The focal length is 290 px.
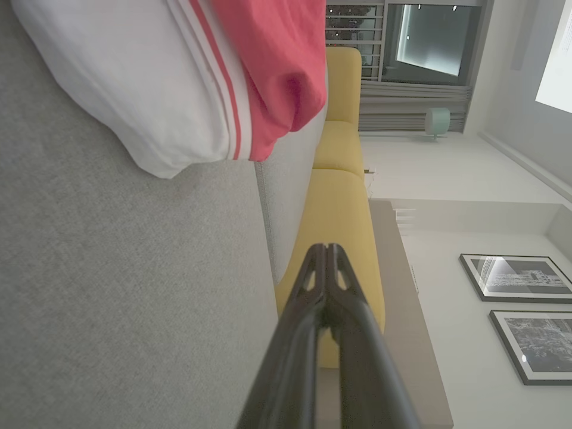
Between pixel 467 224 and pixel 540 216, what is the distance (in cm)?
54.6

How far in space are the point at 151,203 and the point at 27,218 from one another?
76 millimetres

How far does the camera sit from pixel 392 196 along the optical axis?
214.1cm

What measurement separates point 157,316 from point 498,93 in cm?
432.4

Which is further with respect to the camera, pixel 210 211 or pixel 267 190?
pixel 267 190

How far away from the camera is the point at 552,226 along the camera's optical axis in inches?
76.24

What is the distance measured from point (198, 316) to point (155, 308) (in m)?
0.061

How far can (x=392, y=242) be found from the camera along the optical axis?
5.403 feet

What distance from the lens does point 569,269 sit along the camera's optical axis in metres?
1.654

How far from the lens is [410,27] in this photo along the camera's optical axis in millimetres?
3433

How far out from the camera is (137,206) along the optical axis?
0.193 metres

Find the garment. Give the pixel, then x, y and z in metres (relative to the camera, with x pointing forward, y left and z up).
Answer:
[192, 78], at (0.165, 0.049, 0.073)

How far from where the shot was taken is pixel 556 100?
231.3cm

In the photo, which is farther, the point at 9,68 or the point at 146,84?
the point at 146,84

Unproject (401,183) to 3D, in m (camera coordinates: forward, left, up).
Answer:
(2.343, -0.967, 0.259)

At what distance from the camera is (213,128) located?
183 millimetres

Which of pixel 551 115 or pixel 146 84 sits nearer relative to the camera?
pixel 146 84

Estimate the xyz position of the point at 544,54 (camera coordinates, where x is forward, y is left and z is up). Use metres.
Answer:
(2.466, -2.465, 1.555)
